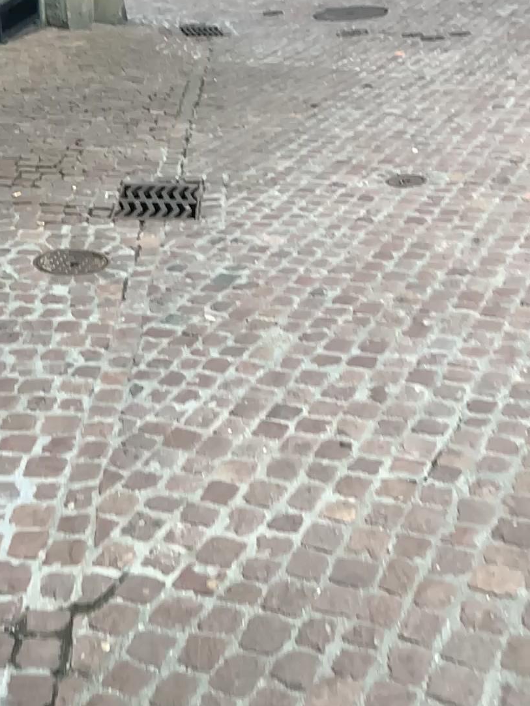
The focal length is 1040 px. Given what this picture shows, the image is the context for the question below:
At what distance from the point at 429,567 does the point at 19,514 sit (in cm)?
99

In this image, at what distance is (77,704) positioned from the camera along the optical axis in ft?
6.73

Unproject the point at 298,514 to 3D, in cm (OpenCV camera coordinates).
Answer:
(8, 38, 255)

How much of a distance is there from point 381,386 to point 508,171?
218cm

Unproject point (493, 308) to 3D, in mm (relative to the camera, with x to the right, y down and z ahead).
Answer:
(775, -151, 3538)

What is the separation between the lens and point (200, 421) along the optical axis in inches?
116

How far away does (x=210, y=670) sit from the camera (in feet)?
6.93

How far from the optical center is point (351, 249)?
13.5 ft

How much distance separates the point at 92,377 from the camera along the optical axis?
3185 millimetres

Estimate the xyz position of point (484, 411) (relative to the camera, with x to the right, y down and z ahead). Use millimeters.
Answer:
(611, 161, 2939)

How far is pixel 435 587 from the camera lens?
229 cm

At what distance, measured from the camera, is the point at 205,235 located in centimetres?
430

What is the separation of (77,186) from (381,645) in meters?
3.20

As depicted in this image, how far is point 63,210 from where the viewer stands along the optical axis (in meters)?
4.53

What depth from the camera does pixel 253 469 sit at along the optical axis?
2726 mm
